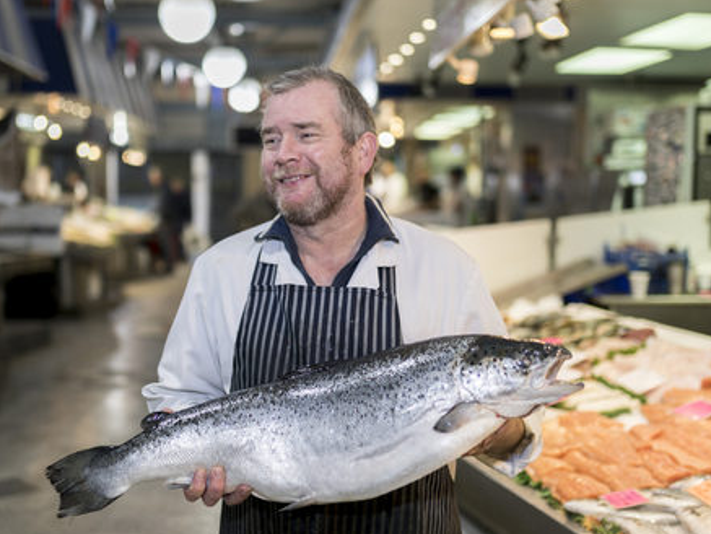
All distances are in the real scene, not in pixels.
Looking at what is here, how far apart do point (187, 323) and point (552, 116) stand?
1278 centimetres

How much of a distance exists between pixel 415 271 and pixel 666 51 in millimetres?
8771

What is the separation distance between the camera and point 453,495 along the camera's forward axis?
2397 mm

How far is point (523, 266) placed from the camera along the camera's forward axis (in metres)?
8.43

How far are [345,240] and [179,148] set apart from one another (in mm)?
28576

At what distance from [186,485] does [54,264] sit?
1208 centimetres

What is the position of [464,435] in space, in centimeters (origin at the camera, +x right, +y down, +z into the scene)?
(24, 37, 190)

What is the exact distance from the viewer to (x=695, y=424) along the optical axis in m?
3.96

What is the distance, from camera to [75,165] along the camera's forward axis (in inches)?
939

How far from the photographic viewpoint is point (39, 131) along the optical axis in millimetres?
16287

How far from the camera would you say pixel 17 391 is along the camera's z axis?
8.53 m

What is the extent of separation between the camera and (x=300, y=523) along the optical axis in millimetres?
2213

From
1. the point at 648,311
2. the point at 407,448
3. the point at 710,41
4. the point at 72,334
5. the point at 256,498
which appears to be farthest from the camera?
the point at 72,334

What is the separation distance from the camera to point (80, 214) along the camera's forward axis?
16549mm

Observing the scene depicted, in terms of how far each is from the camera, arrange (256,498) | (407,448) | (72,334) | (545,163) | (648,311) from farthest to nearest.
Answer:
1. (545,163)
2. (72,334)
3. (648,311)
4. (256,498)
5. (407,448)

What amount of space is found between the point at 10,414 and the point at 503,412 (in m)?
6.73

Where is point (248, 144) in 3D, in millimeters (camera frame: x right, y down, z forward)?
(-2979, -3401, 24089)

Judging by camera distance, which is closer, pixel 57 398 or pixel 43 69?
pixel 57 398

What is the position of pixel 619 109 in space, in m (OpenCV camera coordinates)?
(3.62, -2.16, 12.28)

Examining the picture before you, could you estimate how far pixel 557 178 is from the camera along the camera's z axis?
1342 centimetres

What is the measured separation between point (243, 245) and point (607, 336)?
379 centimetres

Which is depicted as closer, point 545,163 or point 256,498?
point 256,498

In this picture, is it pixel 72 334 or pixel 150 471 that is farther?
pixel 72 334
